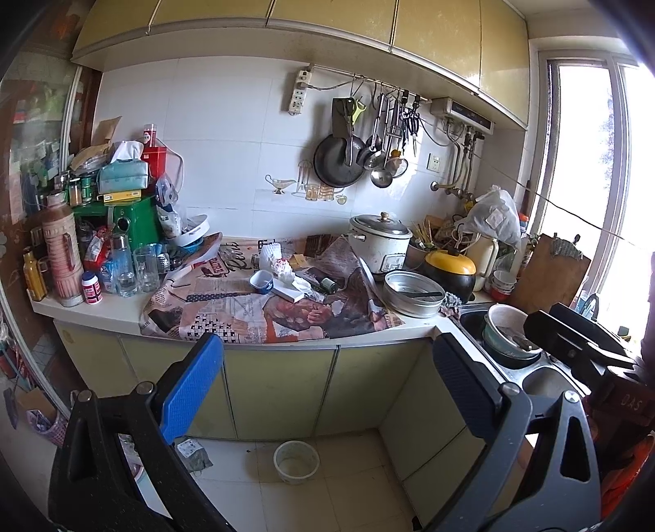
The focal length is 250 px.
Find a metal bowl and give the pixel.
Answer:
[414,293]

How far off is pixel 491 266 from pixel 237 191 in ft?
3.679

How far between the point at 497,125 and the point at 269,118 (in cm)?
111.3

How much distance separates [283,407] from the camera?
0.792 m

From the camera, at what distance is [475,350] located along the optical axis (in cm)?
63.2

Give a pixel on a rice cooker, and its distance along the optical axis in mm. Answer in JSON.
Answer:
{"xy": [380, 245], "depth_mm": 881}

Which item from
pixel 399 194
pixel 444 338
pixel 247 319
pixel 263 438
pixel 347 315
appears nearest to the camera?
pixel 444 338

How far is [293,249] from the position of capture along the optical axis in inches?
43.42

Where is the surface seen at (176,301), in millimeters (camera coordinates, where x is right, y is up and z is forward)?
(-433, -106, 622)

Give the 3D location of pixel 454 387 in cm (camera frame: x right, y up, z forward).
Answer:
(5.1, -5.0, 8.3)

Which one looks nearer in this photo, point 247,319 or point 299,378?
point 247,319

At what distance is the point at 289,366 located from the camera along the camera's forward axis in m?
0.695

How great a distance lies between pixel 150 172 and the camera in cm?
74.8

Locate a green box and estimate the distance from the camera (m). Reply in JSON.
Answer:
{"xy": [131, 223], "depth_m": 0.610}

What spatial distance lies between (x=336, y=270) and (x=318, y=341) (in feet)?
1.119

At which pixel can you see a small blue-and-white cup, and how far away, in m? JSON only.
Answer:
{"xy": [260, 282], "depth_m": 0.755}

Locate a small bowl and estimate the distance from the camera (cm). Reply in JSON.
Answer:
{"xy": [296, 462], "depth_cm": 82.9}

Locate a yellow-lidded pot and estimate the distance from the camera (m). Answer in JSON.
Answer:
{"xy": [450, 268], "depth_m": 0.879}

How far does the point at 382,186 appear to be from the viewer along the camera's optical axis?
99.7 centimetres

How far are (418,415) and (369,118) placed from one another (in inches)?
47.80

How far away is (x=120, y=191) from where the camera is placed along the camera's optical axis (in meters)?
0.621

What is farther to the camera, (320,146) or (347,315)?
(320,146)

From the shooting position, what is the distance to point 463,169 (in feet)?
3.694
